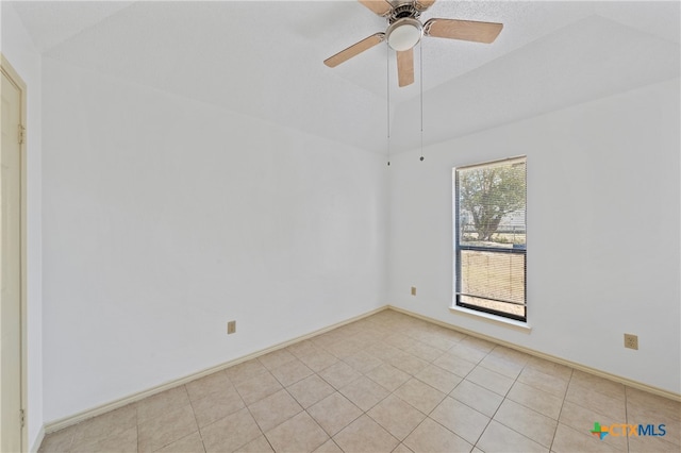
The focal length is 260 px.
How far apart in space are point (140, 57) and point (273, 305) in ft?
7.54

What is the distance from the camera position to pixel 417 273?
3.59 meters

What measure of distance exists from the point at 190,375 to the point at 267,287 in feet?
3.07

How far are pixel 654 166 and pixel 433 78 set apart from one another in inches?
72.3

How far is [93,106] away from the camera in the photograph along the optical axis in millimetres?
1793

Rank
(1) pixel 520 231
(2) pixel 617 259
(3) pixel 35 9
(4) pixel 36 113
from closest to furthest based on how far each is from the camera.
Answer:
(3) pixel 35 9, (4) pixel 36 113, (2) pixel 617 259, (1) pixel 520 231

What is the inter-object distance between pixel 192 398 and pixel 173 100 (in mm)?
2324

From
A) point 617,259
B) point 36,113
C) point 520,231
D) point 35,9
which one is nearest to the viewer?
point 35,9

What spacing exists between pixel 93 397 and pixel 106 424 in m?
0.22

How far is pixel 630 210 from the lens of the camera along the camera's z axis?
209 cm

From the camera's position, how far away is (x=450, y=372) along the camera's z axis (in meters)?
2.29

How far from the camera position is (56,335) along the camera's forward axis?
1660mm

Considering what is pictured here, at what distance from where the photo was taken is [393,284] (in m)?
3.92

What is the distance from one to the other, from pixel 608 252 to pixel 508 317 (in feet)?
3.59

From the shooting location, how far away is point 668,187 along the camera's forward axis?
6.36 ft

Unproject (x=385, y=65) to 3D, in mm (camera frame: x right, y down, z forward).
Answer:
(388, -1383, 2236)

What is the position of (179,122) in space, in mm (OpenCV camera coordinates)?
(-1319, -849, 2133)

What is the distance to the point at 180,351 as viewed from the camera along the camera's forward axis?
6.98 feet

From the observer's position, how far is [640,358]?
2.05 meters

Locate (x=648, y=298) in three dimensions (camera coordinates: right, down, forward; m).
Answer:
(2.40, 0.56, 2.03)

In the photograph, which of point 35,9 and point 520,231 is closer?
point 35,9

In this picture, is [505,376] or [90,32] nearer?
[90,32]

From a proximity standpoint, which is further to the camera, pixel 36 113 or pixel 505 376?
pixel 505 376
